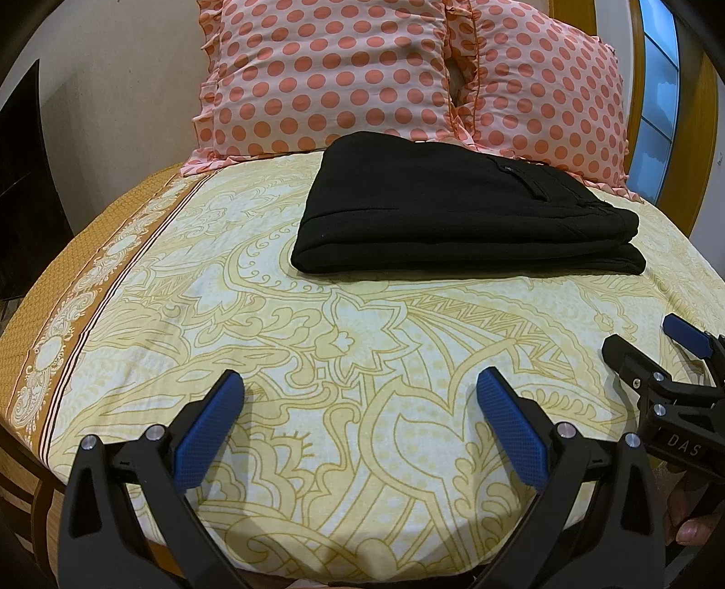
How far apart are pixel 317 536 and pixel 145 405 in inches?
3.94

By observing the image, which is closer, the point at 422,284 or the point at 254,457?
the point at 254,457

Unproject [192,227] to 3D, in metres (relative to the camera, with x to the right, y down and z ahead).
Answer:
(-0.164, -0.065, 0.230)

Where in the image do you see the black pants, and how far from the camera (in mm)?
(459, 217), 161 mm

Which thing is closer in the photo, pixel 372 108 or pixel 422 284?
pixel 422 284

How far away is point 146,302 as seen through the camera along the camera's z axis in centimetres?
15.2

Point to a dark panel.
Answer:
(21, 198)

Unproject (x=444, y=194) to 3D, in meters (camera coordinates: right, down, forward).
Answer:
(0.066, -0.080, 0.209)

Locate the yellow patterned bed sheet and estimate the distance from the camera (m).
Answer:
(354, 344), 0.132 m

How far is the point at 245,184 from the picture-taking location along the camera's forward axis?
30.3cm

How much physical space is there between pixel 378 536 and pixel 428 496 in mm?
24

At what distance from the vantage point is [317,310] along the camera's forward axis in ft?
0.486

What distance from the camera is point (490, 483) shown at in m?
0.081

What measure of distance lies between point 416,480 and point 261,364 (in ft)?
0.279

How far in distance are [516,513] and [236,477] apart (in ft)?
0.355

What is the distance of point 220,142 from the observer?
0.389 meters

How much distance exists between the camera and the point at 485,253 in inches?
6.28

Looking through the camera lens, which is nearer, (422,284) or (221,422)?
(221,422)

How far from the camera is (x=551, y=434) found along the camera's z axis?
6.1cm

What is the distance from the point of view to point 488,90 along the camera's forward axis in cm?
37.0
